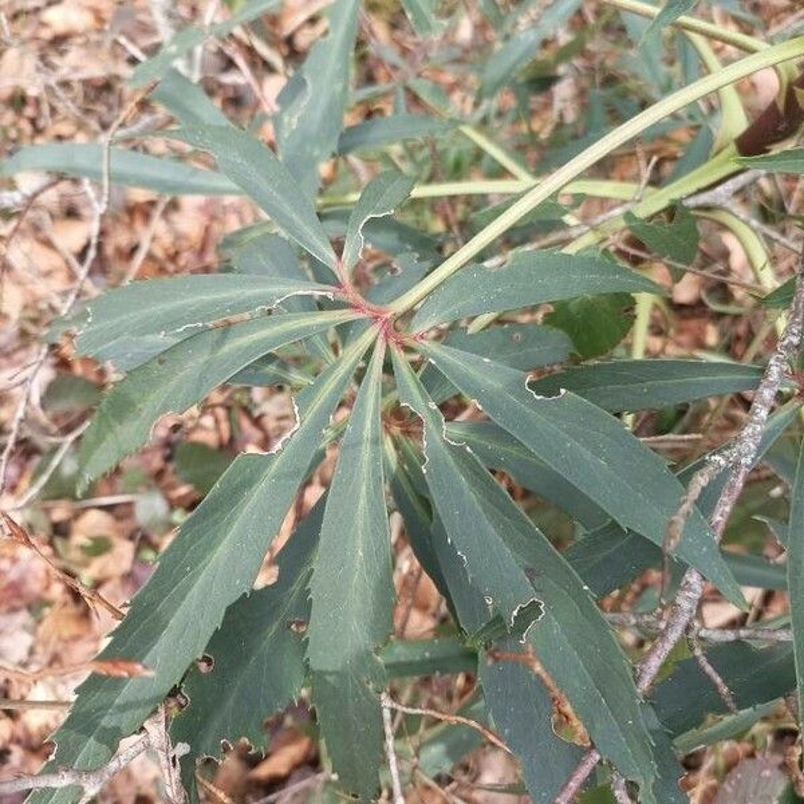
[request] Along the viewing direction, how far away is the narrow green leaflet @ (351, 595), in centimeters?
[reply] 36.7 centimeters
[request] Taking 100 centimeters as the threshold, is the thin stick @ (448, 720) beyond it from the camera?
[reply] No
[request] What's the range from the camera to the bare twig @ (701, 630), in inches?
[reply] 14.8 inches
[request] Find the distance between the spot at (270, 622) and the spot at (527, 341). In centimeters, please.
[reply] 11.1 centimeters
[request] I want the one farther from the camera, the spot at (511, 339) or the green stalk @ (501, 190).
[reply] The green stalk @ (501, 190)
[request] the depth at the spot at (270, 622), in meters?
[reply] 0.405 meters
